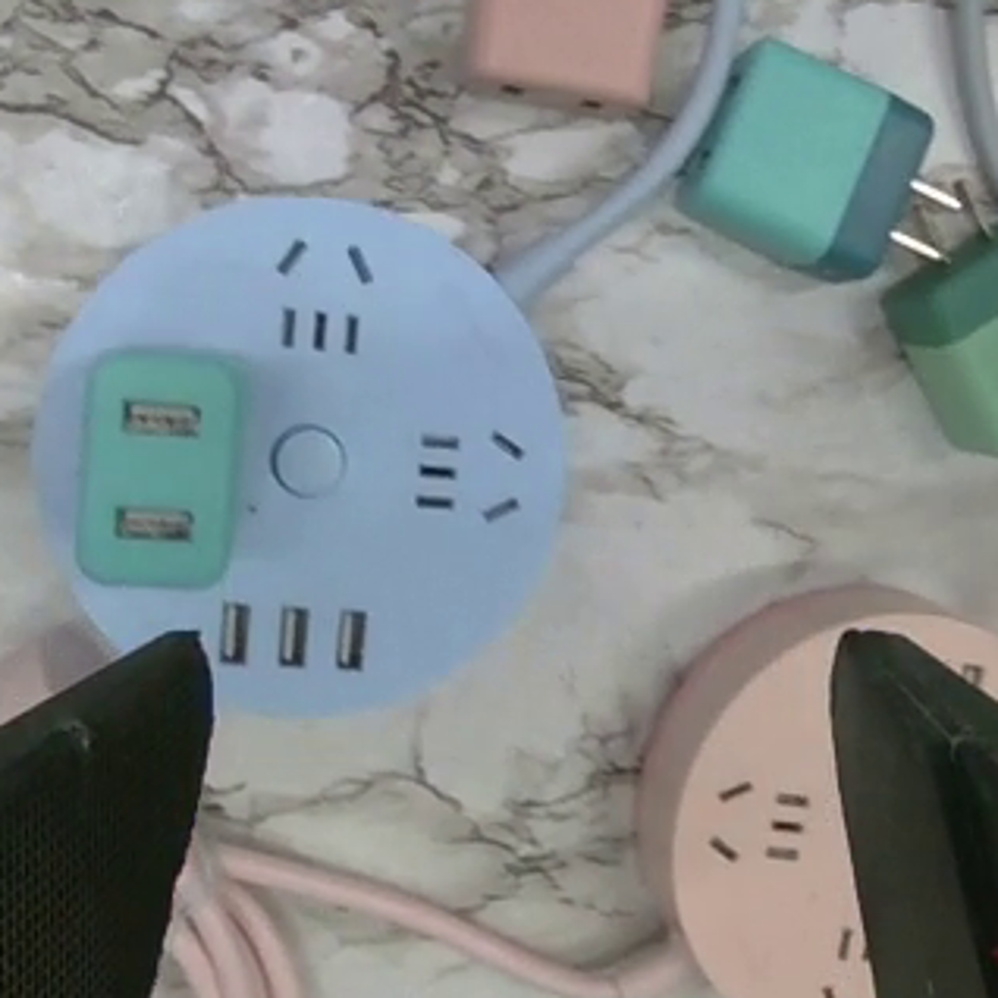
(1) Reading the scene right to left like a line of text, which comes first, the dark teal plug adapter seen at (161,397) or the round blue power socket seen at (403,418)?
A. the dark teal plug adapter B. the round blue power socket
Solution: B
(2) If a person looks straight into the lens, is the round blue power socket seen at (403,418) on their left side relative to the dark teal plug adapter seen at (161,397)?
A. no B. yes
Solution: B
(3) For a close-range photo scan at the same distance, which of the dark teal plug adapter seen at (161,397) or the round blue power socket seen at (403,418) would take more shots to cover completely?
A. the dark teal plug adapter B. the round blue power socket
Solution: B
